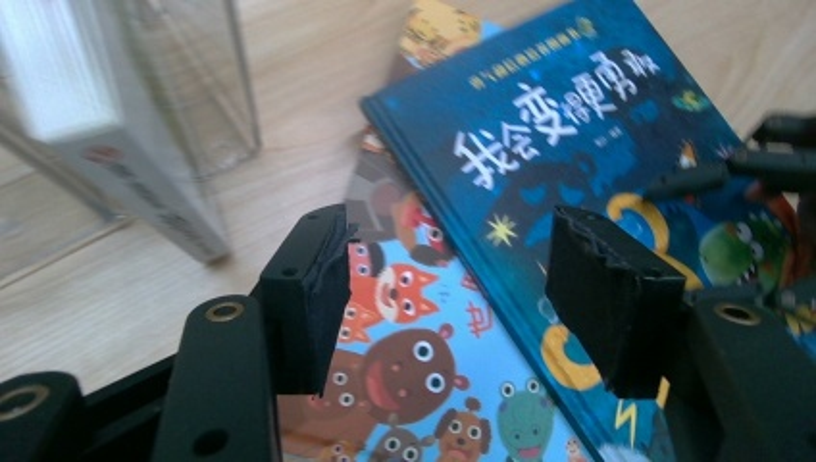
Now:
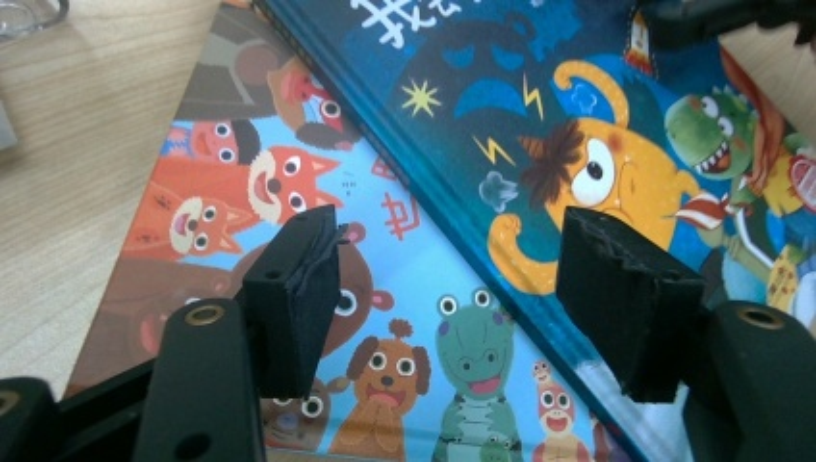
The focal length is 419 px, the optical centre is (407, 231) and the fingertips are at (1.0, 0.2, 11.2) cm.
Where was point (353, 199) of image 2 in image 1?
[446, 306]
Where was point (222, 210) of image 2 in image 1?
[359, 311]
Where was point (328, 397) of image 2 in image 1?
[421, 449]
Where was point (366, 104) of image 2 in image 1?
[460, 233]
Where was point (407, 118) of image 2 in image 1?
[490, 246]
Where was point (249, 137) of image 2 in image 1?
[378, 256]
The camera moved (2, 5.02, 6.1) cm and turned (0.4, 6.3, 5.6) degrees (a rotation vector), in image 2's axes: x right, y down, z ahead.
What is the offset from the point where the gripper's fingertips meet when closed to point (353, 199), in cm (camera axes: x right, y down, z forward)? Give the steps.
Same point in image 1: (446, 306)
Lens distortion: small
Without the rotation = (446, 306) rotated by (-0.4, -6.3, -5.6) degrees = (407, 307)
Disparity in y = 307 - 199 = 108 px
Pixels from centre = 307 - 231 = 76 px
Depth = (focal length · move down - pixels from centre · move ahead) / disparity = (419 · 5.02 - 76 · 6.1) / 108 = (2103.38 - 463.6) / 108 = 1639.78 / 108 = 15.2 cm
Right of the camera = (x - centre x) · depth / focal length = (353 - 407) · 15.2 / 419 = -2.0 cm
Down from the camera = (y - centre y) · depth / focal length = (199 - 231) · 15.2 / 419 = -1.2 cm
Offset = (right, down, depth) - fingertips = (-2.0, -1.2, 15.2) - (1.0, 0.2, 11.2) = (-3.0, -1.4, 4.0) cm
Between the fingers? no
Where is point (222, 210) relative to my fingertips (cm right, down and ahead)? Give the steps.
Same point in image 1: (359, 311)
Lens distortion: small
Without the rotation = (359, 311) rotated by (-0.4, -6.3, -5.6) degrees = (320, 322)
Disparity in y = 322 - 210 = 112 px
Pixels from centre = 322 - 231 = 91 px
Depth = (focal length · move down - pixels from centre · move ahead) / disparity = (419 · 5.02 - 91 · 6.1) / 112 = (2103.38 - 555.1) / 112 = 1548.28 / 112 = 13.8 cm
Right of the camera = (x - centre x) · depth / focal length = (222 - 407) · 13.8 / 419 = -6.1 cm
Down from the camera = (y - centre y) · depth / focal length = (210 - 231) · 13.8 / 419 = -0.7 cm
Offset = (right, down, depth) - fingertips = (-6.1, -0.7, 13.8) - (1.0, 0.2, 11.2) = (-7.1, -0.9, 2.6) cm
Between the fingers? no
